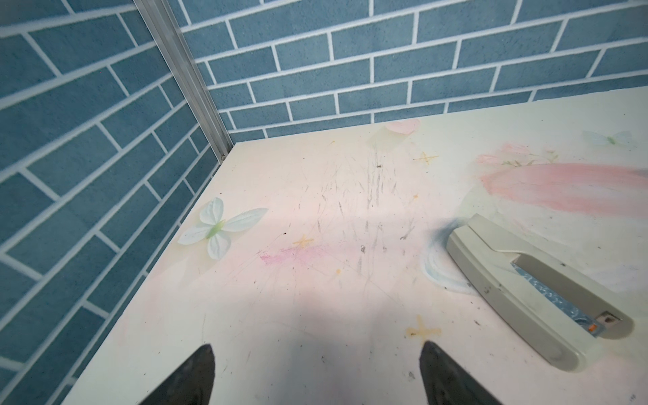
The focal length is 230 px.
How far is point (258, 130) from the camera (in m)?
0.477
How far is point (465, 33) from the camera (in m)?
0.325
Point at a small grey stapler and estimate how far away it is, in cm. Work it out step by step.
Pixel: (505, 272)
Opposite edges: (513, 328), (556, 258)
Size in pixels = √((556 - 513)² + (328 - 258)²) = 82 px
True size ≈ 5.4 cm
Depth = focal length · true size / size in pixels = 230 · 5.4 / 82 = 15.1 cm
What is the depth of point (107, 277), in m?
0.299
